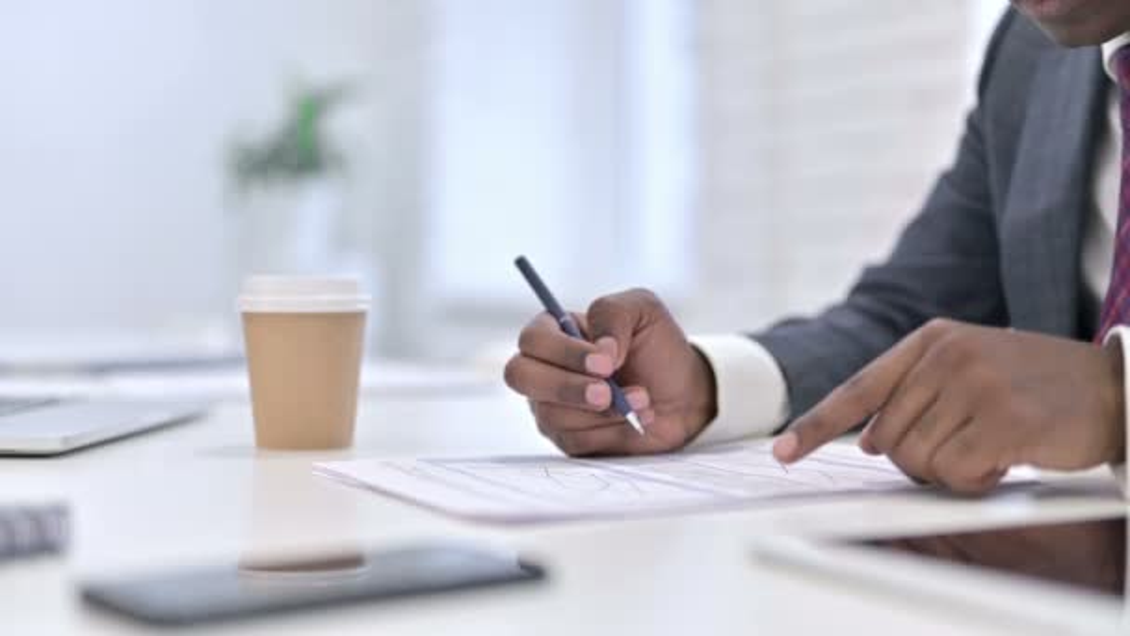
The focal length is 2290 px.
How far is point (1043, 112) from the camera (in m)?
1.55
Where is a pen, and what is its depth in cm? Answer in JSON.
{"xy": [575, 333], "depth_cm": 129.7}
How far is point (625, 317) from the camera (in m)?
1.32
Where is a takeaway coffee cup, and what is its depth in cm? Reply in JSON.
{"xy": [303, 359], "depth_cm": 125.8}
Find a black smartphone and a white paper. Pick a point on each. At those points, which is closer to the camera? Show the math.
Black smartphone: pixel (305, 583), depth: about 84.9 cm
White paper: pixel (616, 484), depth: about 109.4 cm
Compare the depths: 84.9 < 109.4
Closer: black smartphone
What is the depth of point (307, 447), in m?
1.27
